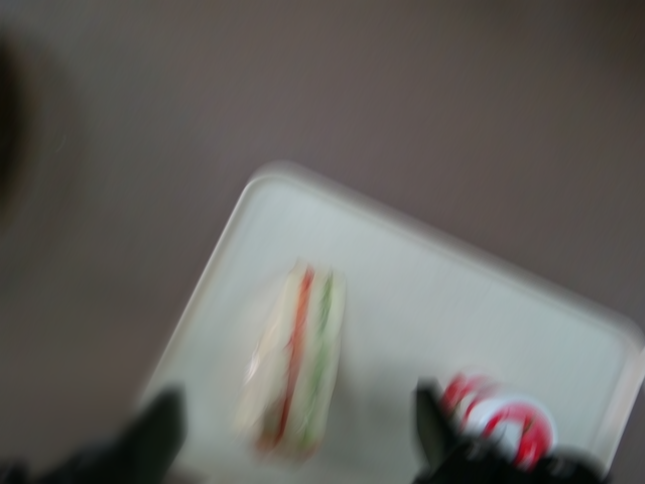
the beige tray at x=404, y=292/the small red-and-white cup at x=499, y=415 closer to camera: The small red-and-white cup
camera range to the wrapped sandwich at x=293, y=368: 24.6 cm
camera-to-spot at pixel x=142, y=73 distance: 35.1 cm
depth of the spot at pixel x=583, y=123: 35.2 cm
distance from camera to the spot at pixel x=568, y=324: 33.4 cm
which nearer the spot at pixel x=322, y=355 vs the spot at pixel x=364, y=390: The spot at pixel x=322, y=355
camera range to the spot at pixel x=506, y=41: 35.8 cm
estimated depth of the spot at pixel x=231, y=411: 32.5 cm
